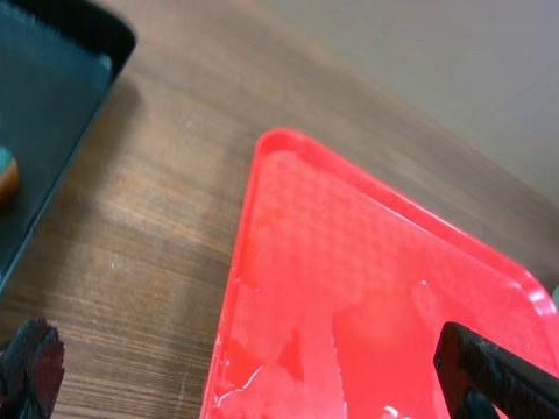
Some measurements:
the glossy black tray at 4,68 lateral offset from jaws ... 15.2 centimeters left
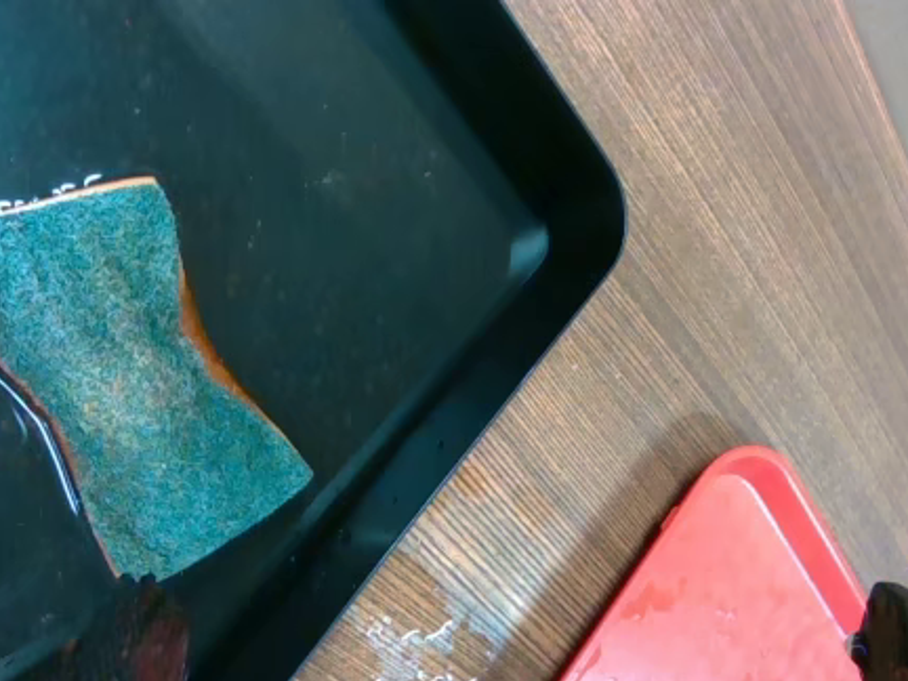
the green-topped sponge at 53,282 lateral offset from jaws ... 10.1 centimeters left
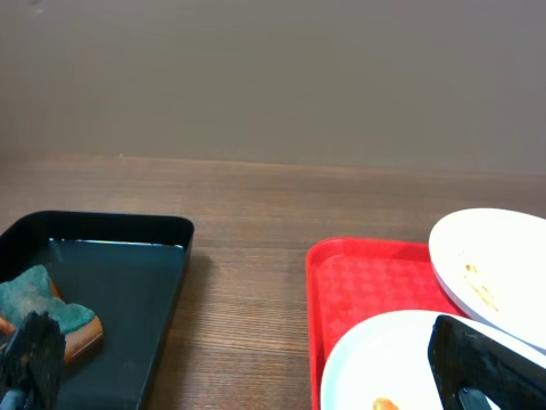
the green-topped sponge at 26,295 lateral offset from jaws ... 17.5 centimeters left
